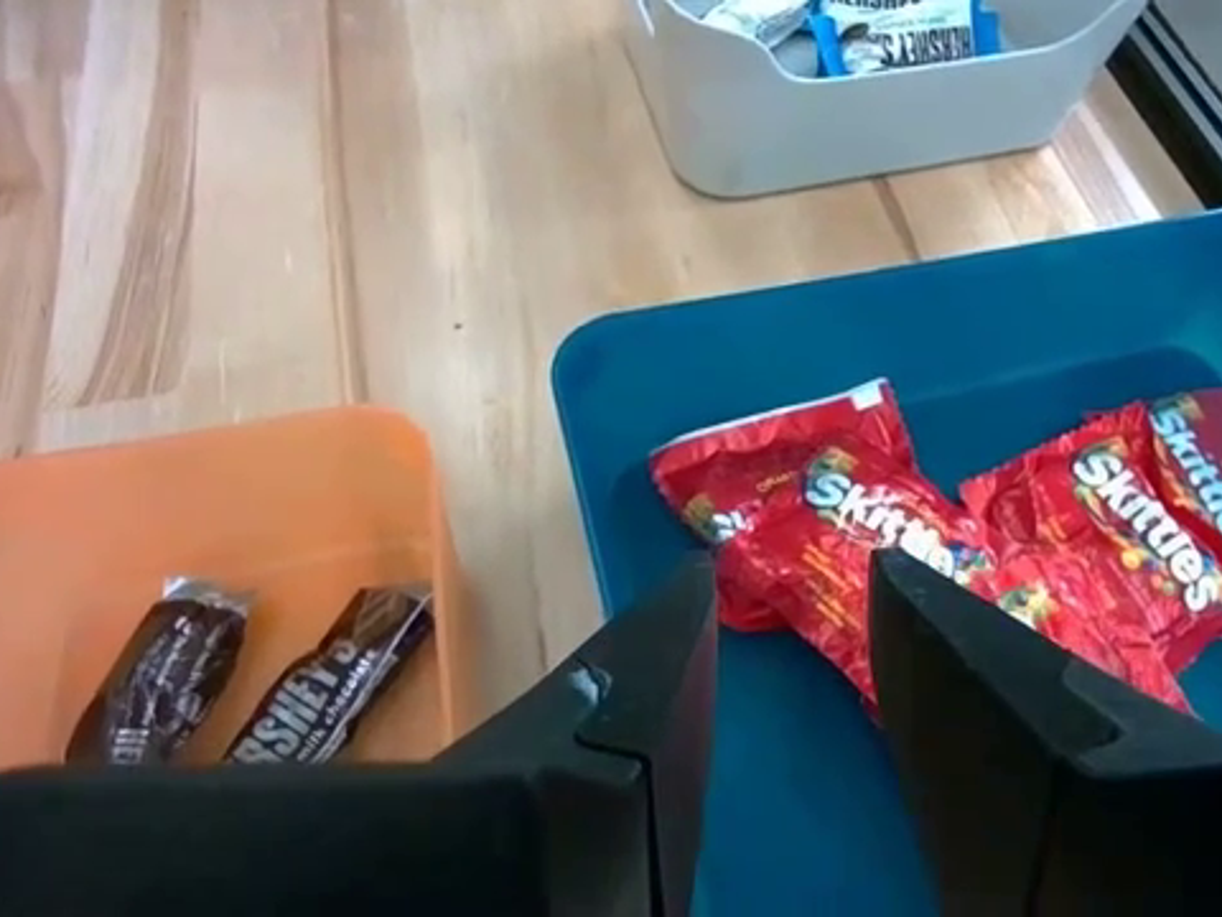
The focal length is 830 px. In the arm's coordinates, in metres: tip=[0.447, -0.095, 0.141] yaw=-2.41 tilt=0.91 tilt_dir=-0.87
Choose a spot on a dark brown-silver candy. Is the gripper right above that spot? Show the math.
Dark brown-silver candy: at (171, 671)
Spot straight below the gripper: (746, 788)
Offset right in the picture ≈ -0.151 m
Offset up in the picture ≈ 0.021 m
Picture right, in the arm's axes = (cos(yaw), sin(yaw)) = (cos(-2.41), sin(-2.41)) = (-0.744, -0.668)
Picture up, in the arm's axes = (-sin(yaw), cos(yaw)) = (0.668, -0.744)
Move = offset right × picture right + offset up × picture up = -0.151 × (-0.744, -0.668) + 0.021 × (0.668, -0.744) = (0.126, 0.085) m
Goal = tip + move = (0.447, -0.095) + (0.126, 0.085) = (0.573, -0.010) m
Length of the move = √(0.126² + 0.085²) = 0.152 m
Lined up (within 0.02 m)? 0.152 ≥ 0.02, so no
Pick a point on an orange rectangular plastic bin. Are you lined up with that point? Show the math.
Orange rectangular plastic bin: at (286, 508)
Spot straight below the gripper: (746, 788)
Offset right in the picture ≈ -0.128 m
Offset up in the picture ≈ 0.064 m
Picture right, in the arm's axes = (cos(yaw), sin(yaw)) = (cos(-2.41), sin(-2.41)) = (-0.744, -0.668)
Picture up, in the arm's axes = (-sin(yaw), cos(yaw)) = (0.668, -0.744)
Move = offset right × picture right + offset up × picture up = -0.128 × (-0.744, -0.668) + 0.064 × (0.668, -0.744) = (0.138, 0.038) m
Goal = tip + move = (0.447, -0.095) + (0.138, 0.038) = (0.585, -0.057) m
Length of the move = √(0.138² + 0.038²) = 0.143 m
Lined up (within 0.02 m)? 0.143 ≥ 0.02, so no
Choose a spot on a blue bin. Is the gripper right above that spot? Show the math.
Blue bin: at (1027, 334)
Spot straight below the gripper: (746, 788)
Offset right in the picture ≈ 0.094 m
Offset up in the picture ≈ 0.142 m
Picture right, in the arm's axes = (cos(yaw), sin(yaw)) = (cos(-2.41), sin(-2.41)) = (-0.744, -0.668)
Picture up, in the arm's axes = (-sin(yaw), cos(yaw)) = (0.668, -0.744)
Move = offset right × picture right + offset up × picture up = 0.094 × (-0.744, -0.668) + 0.142 × (0.668, -0.744) = (0.025, -0.168) m
Goal = tip + move = (0.447, -0.095) + (0.025, -0.168) = (0.472, -0.263) m
Length of the move = √(0.025² + (-0.168)²) = 0.170 m
Lined up (within 0.02 m)? 0.170 ≥ 0.02, so no
